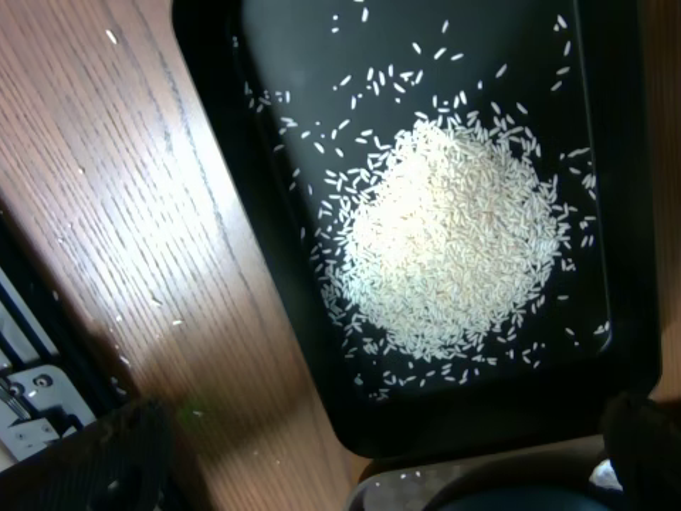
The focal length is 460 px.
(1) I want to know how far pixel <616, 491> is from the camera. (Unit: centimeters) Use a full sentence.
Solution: Along the camera's viewing axis, pixel <616, 491> is 30.5 centimeters out.
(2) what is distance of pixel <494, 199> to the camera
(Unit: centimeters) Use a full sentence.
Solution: Pixel <494, 199> is at a depth of 24.6 centimeters.
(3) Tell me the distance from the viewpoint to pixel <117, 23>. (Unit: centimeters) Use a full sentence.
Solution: The range from the camera to pixel <117, 23> is 23.7 centimeters.
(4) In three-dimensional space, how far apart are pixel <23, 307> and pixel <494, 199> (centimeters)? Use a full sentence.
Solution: The distance from pixel <23, 307> to pixel <494, 199> is 28.0 centimeters.
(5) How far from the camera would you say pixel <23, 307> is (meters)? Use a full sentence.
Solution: In camera coordinates, pixel <23, 307> has a depth of 0.287 meters.
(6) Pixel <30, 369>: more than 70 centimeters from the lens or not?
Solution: No
